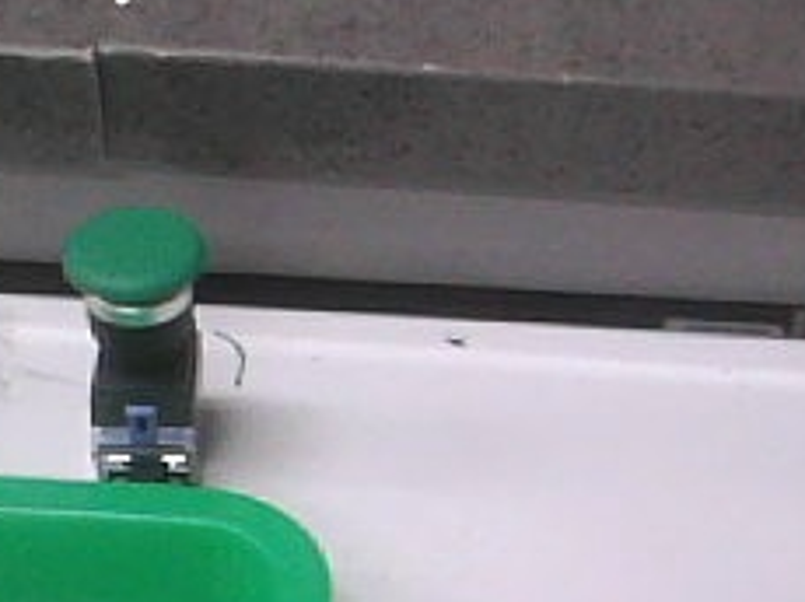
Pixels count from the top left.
The green button has a depth from the camera of 0.45 metres.
For the green button, the width is 0.04 metres.
